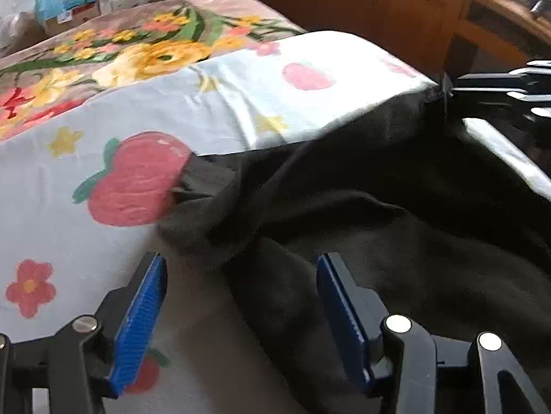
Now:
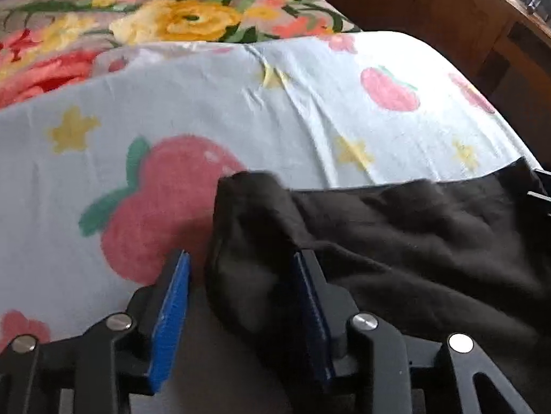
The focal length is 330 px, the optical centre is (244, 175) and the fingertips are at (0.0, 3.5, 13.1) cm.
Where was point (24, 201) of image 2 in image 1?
[34, 190]
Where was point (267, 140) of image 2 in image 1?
[203, 126]
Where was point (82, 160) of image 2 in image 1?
[73, 159]
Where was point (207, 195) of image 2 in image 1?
[160, 166]
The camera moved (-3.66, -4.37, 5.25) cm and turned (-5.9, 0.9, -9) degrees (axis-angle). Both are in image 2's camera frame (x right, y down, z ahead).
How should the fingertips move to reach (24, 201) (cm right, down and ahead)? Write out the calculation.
Same point in image 1: (34, 190)
Lens distortion: too large to triangulate
Depth ≈ 13.3 cm
Right of the camera ≈ -10.6 cm
Down from the camera ≈ 1.3 cm
From the fingertips = (right, down, depth) − fingertips = (-10.6, 1.3, 13.3) − (0.0, 3.5, 13.1) = (-10.6, -2.2, 0.2) cm
Between the fingers? no
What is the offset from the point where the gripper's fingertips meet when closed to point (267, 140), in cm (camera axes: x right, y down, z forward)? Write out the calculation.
Same point in image 1: (203, 126)
Lens distortion: small
Without the rotation = (203, 126) rotated by (5.9, -0.9, 9) degrees = (208, 84)
Parallax in x = 208 − 267 = -59 px
Pixels from centre = 208 − 244 = -36 px
Depth = (focal length × move right − pixels from centre × move ahead) ÷ parallax = (330 × (-3.66) − (-36) × 5.25) ÷ (-59) = (-1207.8 − (-189)) ÷ (-59) = -1018.8 ÷ (-59) = 17.3 cm
Right of the camera = (x − centre x) × depth ÷ focal length = (267 − 244) × 17.3 ÷ 330 = 1.2 cm
Down from the camera = (y − centre y) × depth ÷ focal length = (140 − 175) × 17.3 ÷ 330 = -1.8 cm
From the fingertips = (right, down, depth) − fingertips = (1.2, -1.8, 17.3) − (0.0, 3.5, 13.1) = (1.2, -5.3, 4.2) cm
Between the fingers? no
